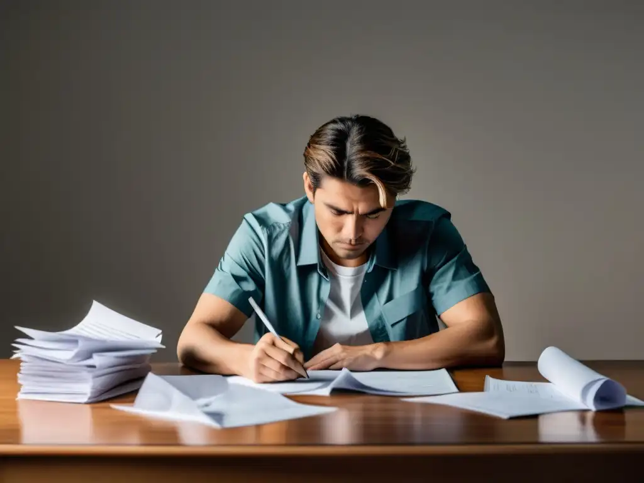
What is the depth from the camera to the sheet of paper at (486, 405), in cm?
111.4
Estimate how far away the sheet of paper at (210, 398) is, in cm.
108.5
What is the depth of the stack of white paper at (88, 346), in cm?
119.6
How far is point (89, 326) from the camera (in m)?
1.391
